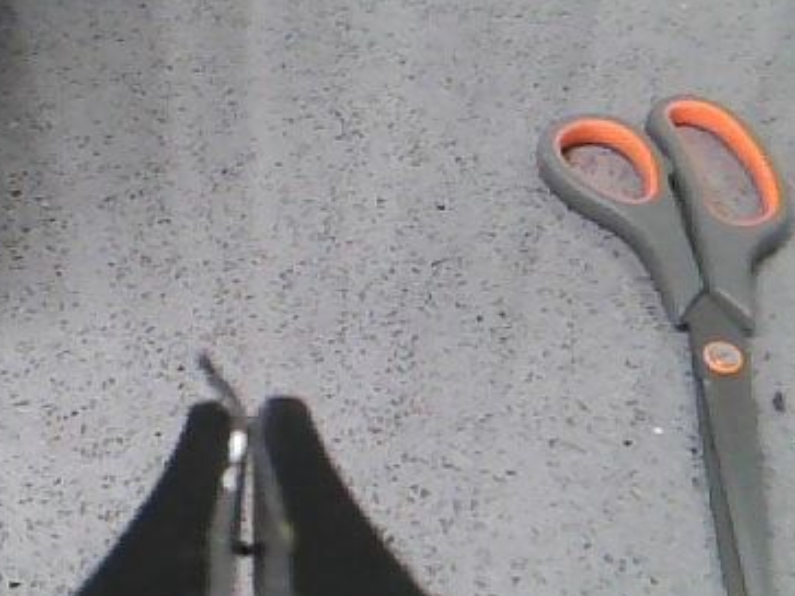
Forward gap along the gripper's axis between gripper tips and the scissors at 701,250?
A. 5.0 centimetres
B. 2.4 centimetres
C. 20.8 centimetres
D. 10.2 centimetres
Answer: C
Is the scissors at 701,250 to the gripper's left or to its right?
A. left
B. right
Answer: B
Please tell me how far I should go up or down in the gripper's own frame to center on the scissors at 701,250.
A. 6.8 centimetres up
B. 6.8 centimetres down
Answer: B
